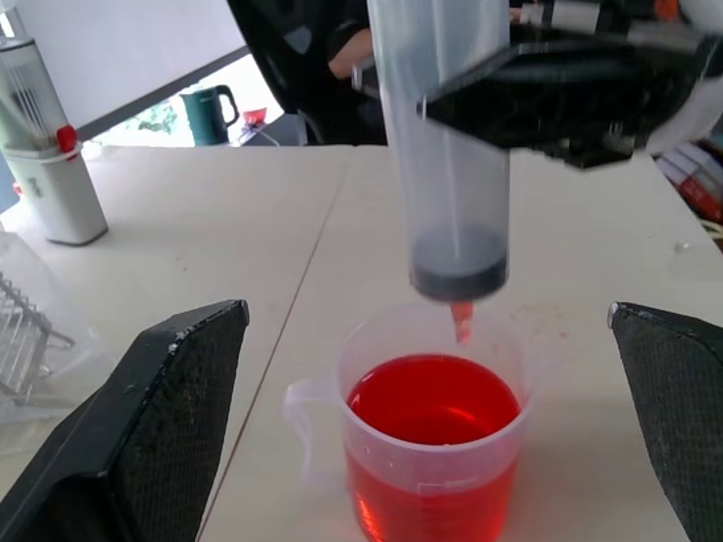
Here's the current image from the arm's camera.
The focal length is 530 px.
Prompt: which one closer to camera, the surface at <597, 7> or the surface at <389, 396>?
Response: The surface at <597, 7>

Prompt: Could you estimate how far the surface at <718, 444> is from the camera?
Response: Approximately 2.7 inches

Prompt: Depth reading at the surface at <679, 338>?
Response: Approximately 3.1 inches

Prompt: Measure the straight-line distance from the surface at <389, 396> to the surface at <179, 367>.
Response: Approximately 8.2 inches

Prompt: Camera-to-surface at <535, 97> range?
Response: Approximately 6.0 inches

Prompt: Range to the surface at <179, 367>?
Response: Approximately 2.9 inches

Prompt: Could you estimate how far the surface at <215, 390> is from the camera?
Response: Approximately 3.3 inches

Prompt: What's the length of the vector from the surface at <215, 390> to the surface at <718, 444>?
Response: Approximately 2.9 inches

